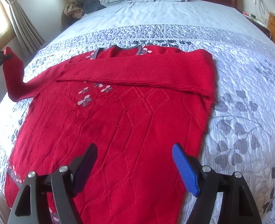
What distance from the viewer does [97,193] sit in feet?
0.428

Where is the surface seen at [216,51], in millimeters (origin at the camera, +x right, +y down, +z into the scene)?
(230, -177, 261)

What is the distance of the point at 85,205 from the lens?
119 mm

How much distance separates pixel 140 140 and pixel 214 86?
0.556 feet

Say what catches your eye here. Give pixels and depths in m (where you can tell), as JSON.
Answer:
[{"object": "sleeve", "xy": [14, 76]}, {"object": "red knit sweater", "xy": [126, 123], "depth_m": 0.189}, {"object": "grey floral quilt", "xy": [249, 111]}]

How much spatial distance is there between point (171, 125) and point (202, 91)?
0.082 metres

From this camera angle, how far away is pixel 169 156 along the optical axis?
0.485ft

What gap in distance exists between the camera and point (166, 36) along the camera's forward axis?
35.3cm

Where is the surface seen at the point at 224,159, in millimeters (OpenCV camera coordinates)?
(120, 64, 125)

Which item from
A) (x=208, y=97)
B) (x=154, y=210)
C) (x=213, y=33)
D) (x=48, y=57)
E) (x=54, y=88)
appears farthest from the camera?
(x=48, y=57)

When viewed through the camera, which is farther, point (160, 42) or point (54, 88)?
point (160, 42)

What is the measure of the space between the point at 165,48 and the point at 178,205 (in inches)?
13.53

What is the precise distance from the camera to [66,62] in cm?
36.0

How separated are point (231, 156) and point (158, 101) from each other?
0.148 m

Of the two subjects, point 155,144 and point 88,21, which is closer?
point 155,144

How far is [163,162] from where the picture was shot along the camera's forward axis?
145 millimetres

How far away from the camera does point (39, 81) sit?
333 mm

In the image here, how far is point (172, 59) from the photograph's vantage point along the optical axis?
0.834 ft
